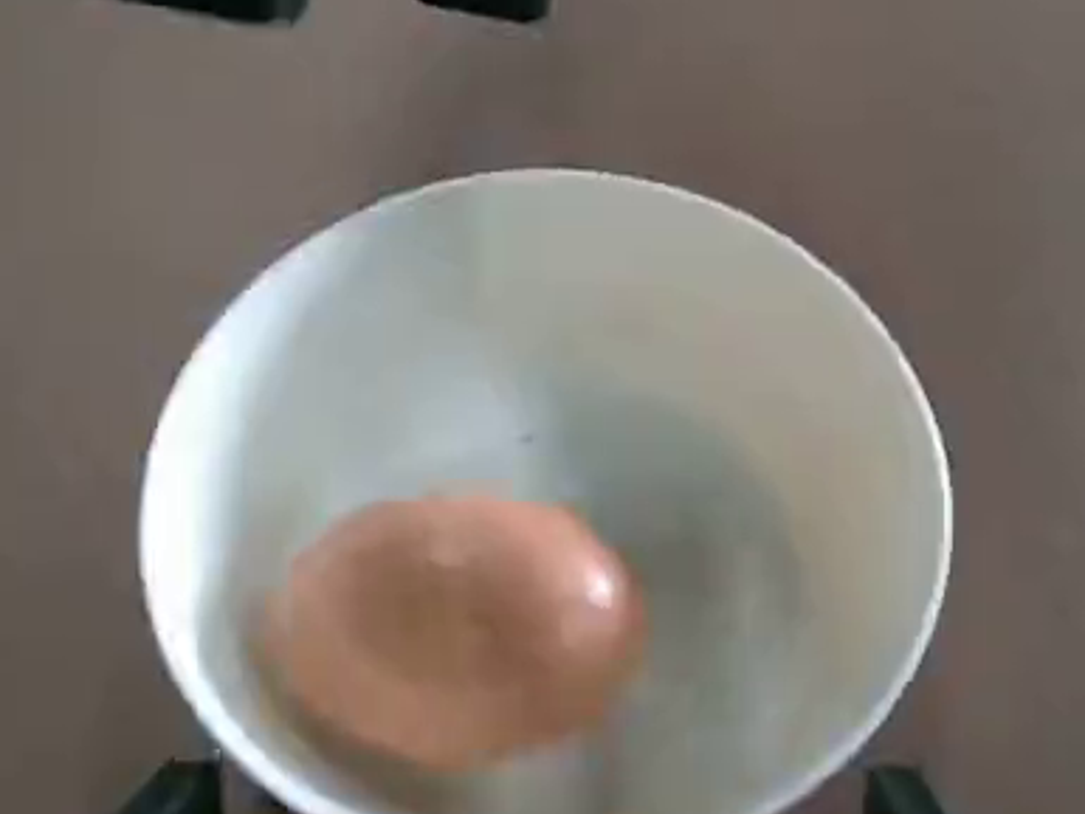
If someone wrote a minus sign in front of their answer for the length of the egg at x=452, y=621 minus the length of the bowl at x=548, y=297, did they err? no
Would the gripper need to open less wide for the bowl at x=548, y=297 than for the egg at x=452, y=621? no
